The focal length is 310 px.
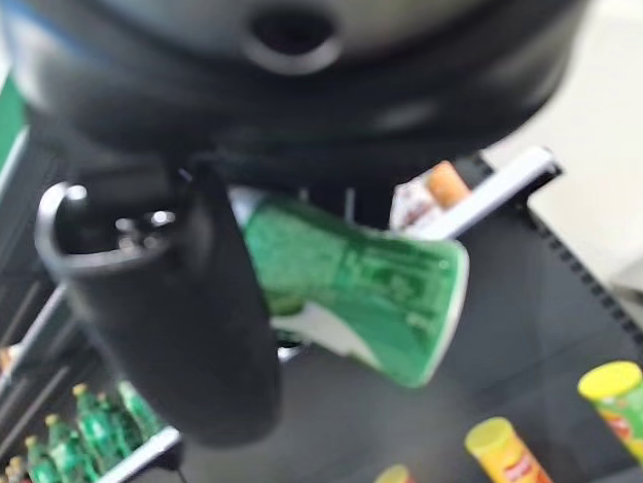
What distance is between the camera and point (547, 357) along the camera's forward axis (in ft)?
1.612

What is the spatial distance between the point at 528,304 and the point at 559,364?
10.4 cm

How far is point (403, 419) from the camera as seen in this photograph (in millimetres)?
571

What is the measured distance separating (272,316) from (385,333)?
3.2 cm

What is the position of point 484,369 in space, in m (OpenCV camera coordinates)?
(0.277, 0.218, 0.523)

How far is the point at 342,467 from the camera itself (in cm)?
62.0

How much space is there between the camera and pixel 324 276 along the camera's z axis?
88mm

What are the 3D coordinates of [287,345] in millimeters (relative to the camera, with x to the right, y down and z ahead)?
(-12, 36, 105)

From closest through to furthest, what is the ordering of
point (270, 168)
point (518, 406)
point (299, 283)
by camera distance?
point (270, 168)
point (299, 283)
point (518, 406)

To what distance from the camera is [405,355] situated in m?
0.085

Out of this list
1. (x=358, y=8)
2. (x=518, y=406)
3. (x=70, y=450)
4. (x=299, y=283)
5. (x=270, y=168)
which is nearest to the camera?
(x=358, y=8)

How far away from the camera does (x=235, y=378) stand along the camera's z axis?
0.064 m

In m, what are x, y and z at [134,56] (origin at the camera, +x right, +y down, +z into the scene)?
(-0.024, -0.024, 0.041)

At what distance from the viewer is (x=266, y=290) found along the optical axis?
0.088 metres

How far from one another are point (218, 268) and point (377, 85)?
3.9cm

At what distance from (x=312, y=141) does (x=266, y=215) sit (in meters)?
0.046

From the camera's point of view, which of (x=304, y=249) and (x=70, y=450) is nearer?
(x=304, y=249)

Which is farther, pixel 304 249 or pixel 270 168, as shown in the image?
pixel 304 249

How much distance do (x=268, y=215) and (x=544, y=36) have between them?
72 millimetres

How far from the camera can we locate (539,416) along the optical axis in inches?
19.27

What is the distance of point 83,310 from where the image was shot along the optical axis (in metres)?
0.052

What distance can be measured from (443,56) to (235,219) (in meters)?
0.044

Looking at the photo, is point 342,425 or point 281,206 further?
point 342,425
